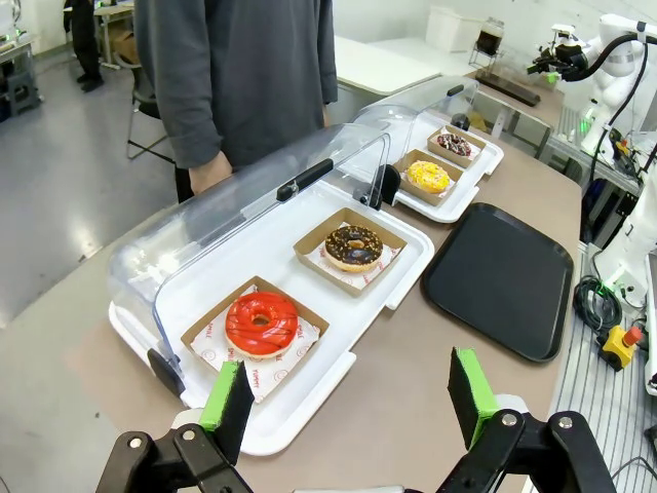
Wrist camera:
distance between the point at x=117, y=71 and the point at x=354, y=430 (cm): 424.2
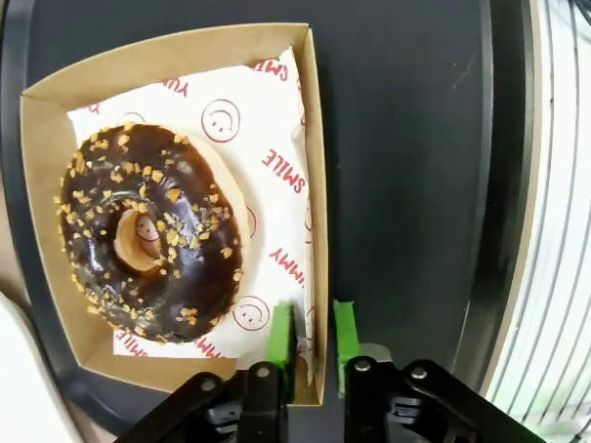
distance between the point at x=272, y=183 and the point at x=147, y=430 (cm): 10.0
